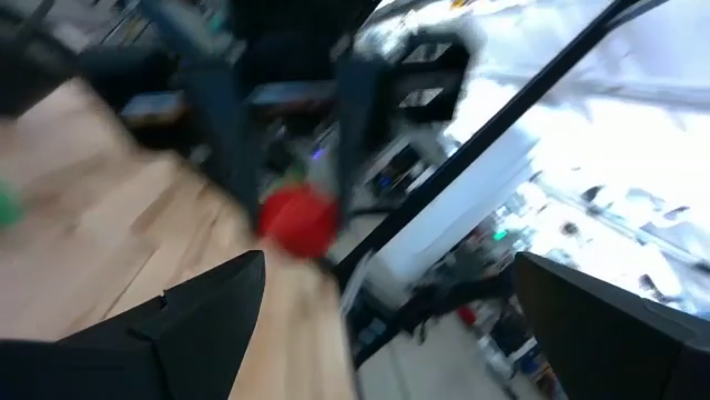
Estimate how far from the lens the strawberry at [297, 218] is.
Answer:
approximately 0.123 m
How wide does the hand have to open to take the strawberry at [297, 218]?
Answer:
approximately 0.028 m
